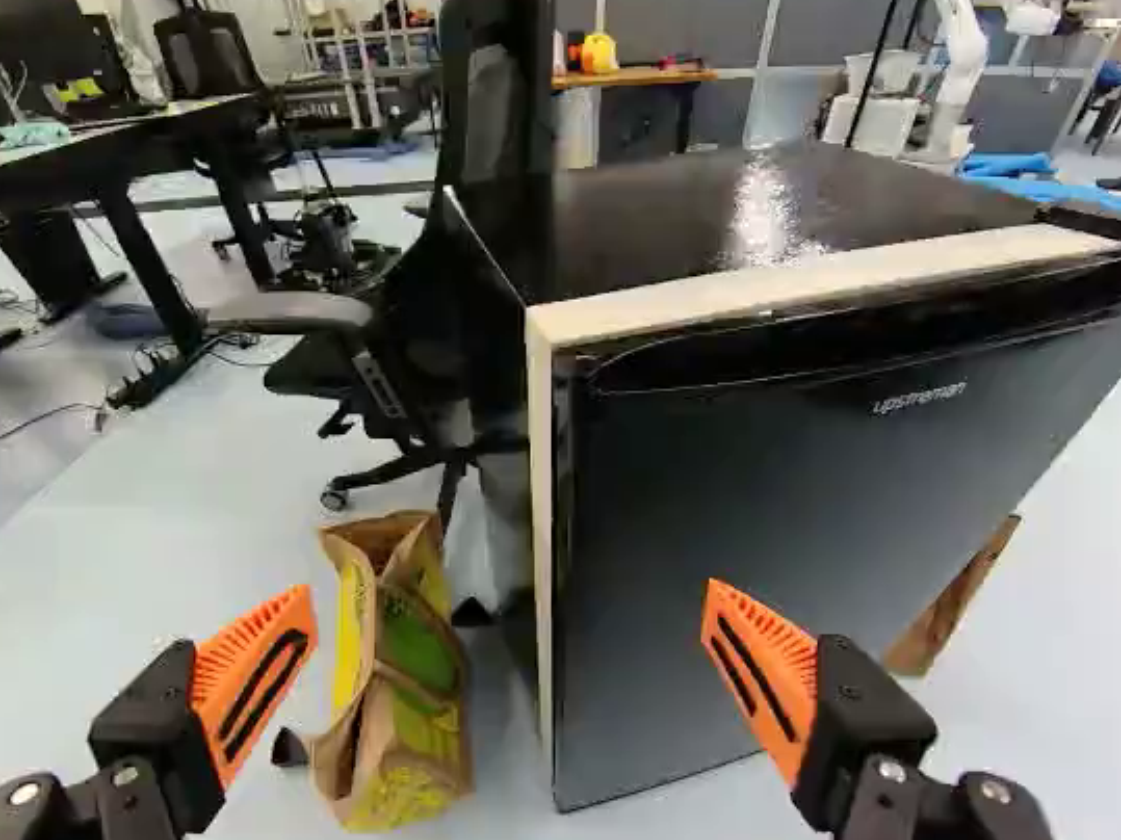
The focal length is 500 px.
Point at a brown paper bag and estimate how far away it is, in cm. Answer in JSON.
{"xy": [412, 676], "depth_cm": 79.2}
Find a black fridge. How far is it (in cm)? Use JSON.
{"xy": [776, 549], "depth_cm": 39.9}
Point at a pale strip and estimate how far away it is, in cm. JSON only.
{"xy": [839, 279], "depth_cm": 30.0}
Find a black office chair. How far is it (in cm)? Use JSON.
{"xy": [498, 94], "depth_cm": 67.5}
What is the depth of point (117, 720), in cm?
11.0
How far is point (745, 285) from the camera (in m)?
0.301
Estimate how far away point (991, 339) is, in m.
0.299
